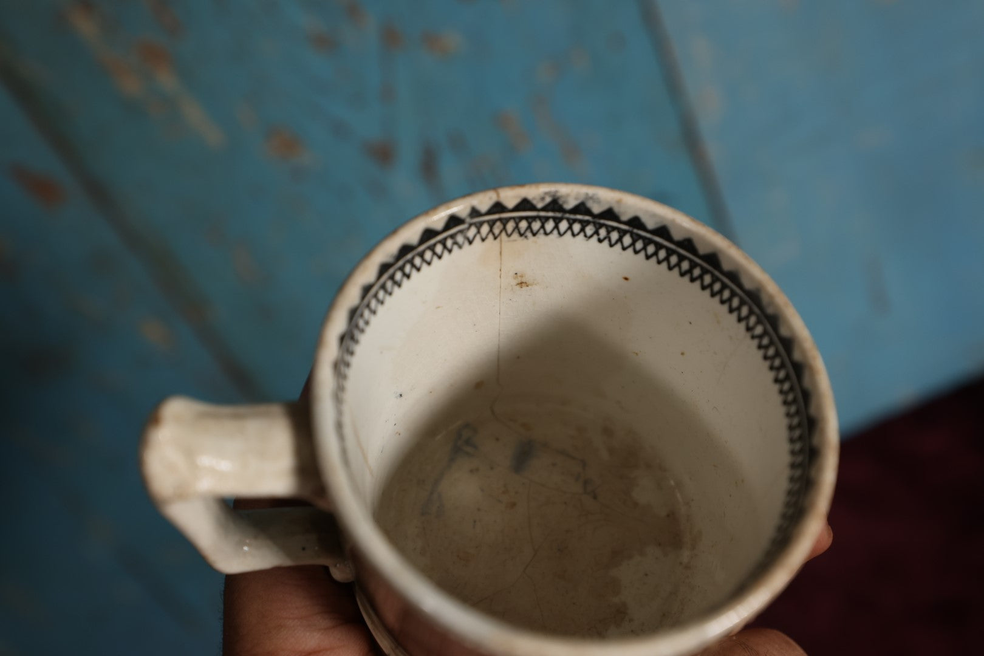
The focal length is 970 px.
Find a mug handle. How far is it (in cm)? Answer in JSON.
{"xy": [241, 467], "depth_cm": 17.4}
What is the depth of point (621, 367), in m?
0.240
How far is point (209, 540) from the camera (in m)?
0.187
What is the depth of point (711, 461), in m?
0.225
